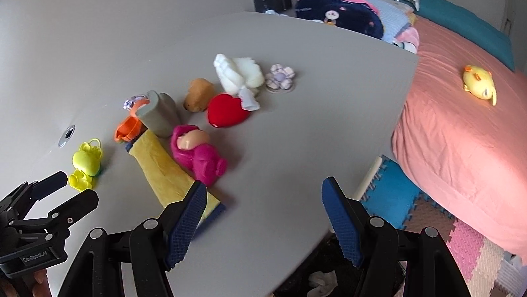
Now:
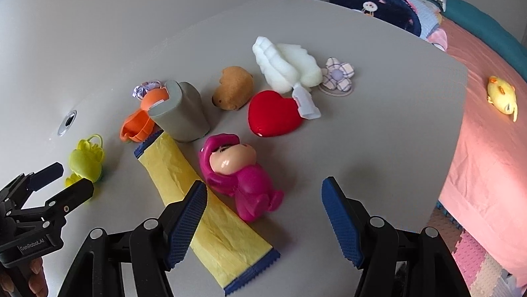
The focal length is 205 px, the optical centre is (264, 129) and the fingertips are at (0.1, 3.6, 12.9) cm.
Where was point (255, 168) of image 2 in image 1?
[208, 145]
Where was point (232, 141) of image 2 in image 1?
[193, 129]
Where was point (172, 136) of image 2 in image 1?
[154, 132]
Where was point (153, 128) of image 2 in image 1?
[140, 129]
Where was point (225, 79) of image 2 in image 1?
[192, 88]
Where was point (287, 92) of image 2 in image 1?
[235, 93]
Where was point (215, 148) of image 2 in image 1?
[180, 134]
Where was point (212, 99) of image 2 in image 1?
[183, 104]
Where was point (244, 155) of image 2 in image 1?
[200, 136]
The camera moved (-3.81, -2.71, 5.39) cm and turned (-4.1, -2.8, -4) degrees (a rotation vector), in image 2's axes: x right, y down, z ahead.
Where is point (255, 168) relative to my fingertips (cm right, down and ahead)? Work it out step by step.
In image 1: (208, 145)
Lens distortion: small
Without the rotation = (208, 145) rotated by (4.1, 2.8, 4) degrees = (218, 127)
Parallax in y = 127 − 168 = -41 px
Pixels from centre = 127 − 129 = -2 px
Depth = (focal length × move down − pixels from centre × move ahead) / parallax = (205 × (-2.71) − (-2) × 5.39) / (-41) = (-555.55 − (-10.78)) / (-41) = -544.77 / (-41) = 13.3 cm
Right of the camera = (x − centre x) × depth / focal length = (255 − 264) × 13.3 / 205 = -0.6 cm
Down from the camera = (y − centre y) × depth / focal length = (168 − 129) × 13.3 / 205 = 2.5 cm
From the fingertips = (right, down, depth) − fingertips = (-0.6, 2.5, 13.3) − (0.1, 3.6, 12.9) = (-0.7, -1.1, 0.4) cm
Between the fingers? maybe
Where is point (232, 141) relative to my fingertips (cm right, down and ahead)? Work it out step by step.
In image 1: (193, 129)
Lens distortion: small
Without the rotation = (193, 129) rotated by (4.1, 2.8, 4) degrees = (204, 110)
Parallax in y = 110 − 141 = -31 px
Pixels from centre = 110 − 129 = -19 px
Depth = (focal length × move down − pixels from centre × move ahead) / parallax = (205 × (-2.71) − (-19) × 5.39) / (-31) = (-555.55 − (-102.41)) / (-31) = -453.14 / (-31) = 14.6 cm
Right of the camera = (x − centre x) × depth / focal length = (232 − 264) × 14.6 / 205 = -2.3 cm
Down from the camera = (y − centre y) × depth / focal length = (141 − 129) × 14.6 / 205 = 0.9 cm
From the fingertips = (right, down, depth) − fingertips = (-2.3, 0.9, 14.6) − (0.1, 3.6, 12.9) = (-2.4, -2.7, 1.7) cm
Between the fingers? no
